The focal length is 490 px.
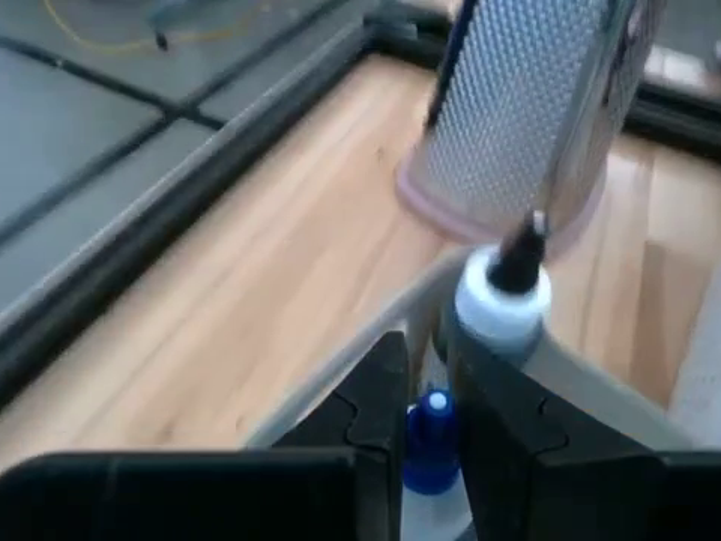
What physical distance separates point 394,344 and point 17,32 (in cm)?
266.1

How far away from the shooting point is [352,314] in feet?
0.821

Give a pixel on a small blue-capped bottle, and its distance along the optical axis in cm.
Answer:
(428, 441), 9.2 cm

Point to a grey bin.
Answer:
[583, 394]

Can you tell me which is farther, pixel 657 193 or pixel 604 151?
pixel 657 193

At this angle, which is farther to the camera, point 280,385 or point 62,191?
point 62,191

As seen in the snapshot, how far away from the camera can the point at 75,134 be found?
1710mm

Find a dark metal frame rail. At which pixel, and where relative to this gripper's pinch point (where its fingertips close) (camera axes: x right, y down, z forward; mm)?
[125,226], offset (-137, -43, 148)

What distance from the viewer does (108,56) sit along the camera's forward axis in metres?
2.044

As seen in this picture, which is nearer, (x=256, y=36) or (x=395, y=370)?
(x=395, y=370)

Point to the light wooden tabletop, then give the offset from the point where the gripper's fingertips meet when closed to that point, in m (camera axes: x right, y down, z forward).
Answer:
[245, 286], offset (-0.075, -0.012, 0.149)

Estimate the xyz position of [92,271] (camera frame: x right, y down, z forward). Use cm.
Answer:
(-13.0, 0.0, 24.1)

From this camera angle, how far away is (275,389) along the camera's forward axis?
8.73 inches

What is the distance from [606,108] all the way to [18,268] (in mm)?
1503

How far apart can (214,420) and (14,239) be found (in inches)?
58.78

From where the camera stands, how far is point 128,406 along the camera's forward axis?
21.3 cm

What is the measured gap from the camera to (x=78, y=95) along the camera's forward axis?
1.852 m

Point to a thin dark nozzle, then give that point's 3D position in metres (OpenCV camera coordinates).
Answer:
(515, 260), at (0.043, -0.003, 0.134)

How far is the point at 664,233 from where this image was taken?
1.011 ft

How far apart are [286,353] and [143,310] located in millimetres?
75

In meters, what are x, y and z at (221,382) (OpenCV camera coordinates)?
(-0.062, 0.051, 0.222)

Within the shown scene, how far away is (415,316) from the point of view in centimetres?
15.8
